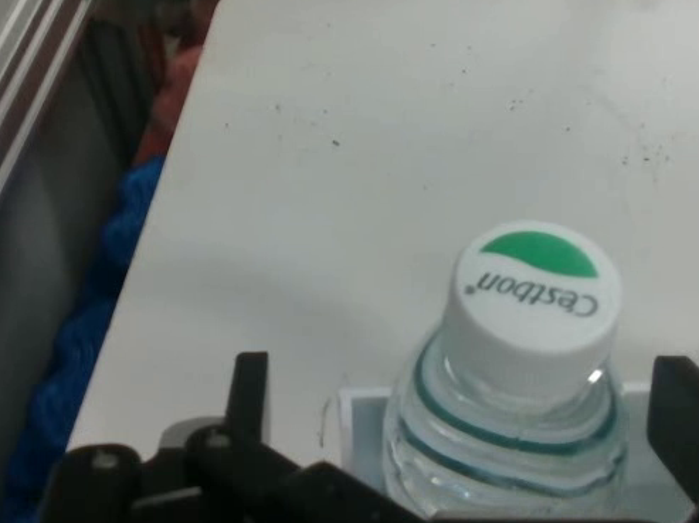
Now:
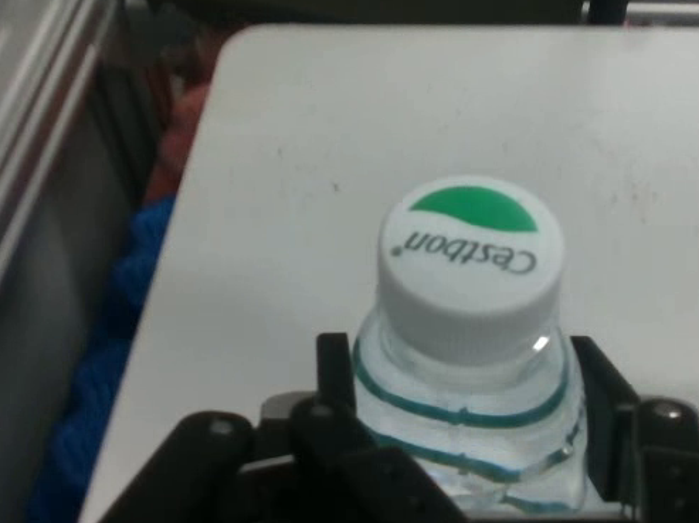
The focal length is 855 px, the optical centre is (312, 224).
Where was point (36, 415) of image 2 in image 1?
[19, 378]
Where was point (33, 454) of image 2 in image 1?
[15, 417]
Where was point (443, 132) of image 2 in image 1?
[447, 92]
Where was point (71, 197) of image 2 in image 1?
[59, 157]
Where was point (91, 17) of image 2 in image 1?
out of view
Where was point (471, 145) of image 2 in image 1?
[476, 106]
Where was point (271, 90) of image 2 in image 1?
[270, 44]
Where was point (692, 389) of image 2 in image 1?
out of view
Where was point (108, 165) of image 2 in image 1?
[98, 126]
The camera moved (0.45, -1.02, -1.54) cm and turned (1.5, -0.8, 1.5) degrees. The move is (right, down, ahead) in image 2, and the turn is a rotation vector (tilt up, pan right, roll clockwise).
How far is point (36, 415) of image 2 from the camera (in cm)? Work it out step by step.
Same point in image 1: (19, 378)
Lens distortion: small
Without the rotation = (19, 378) rotated by (-1.5, 0.8, -1.5) degrees = (35, 408)
Disparity in y = 408 - 415 = -7 px, too small to triangulate
Depth by eye ≈ 75.5 cm
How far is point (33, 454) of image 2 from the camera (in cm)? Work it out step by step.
Same point in image 1: (15, 417)
Lens distortion: small
Without the rotation = (15, 417) rotated by (-1.5, 0.8, -1.5) degrees = (32, 447)
Disparity in y = 447 - 454 = -7 px, too small to triangulate
Depth by eye ≈ 75.5 cm
